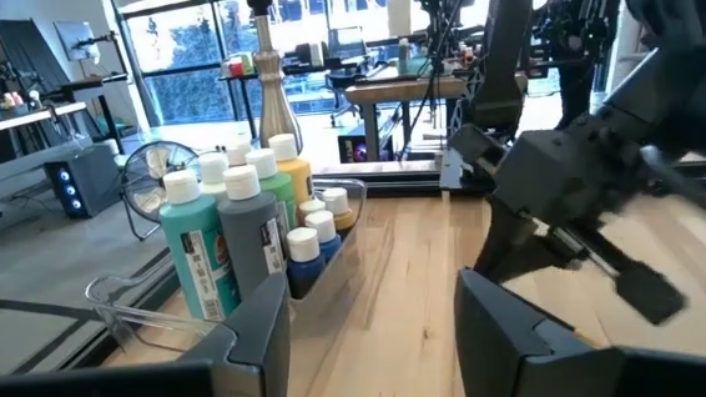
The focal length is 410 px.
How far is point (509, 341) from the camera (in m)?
0.065
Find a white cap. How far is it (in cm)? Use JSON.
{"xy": [302, 236], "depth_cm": 35.0}
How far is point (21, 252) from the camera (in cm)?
282.4
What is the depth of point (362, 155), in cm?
242.0
